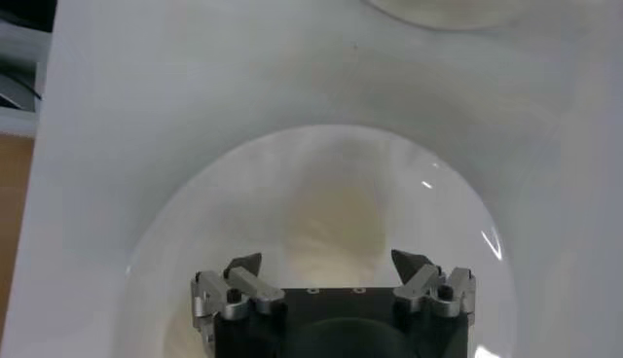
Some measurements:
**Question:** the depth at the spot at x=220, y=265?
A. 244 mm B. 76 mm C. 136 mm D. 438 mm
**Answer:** A

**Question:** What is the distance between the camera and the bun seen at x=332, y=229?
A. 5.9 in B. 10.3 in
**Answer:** B

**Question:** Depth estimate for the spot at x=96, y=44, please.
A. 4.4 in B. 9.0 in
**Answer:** B

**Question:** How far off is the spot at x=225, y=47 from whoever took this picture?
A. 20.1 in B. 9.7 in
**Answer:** B

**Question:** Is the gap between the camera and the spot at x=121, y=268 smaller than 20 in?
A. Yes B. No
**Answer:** A

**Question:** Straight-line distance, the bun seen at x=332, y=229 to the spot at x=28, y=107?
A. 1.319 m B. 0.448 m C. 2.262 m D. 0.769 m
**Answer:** D

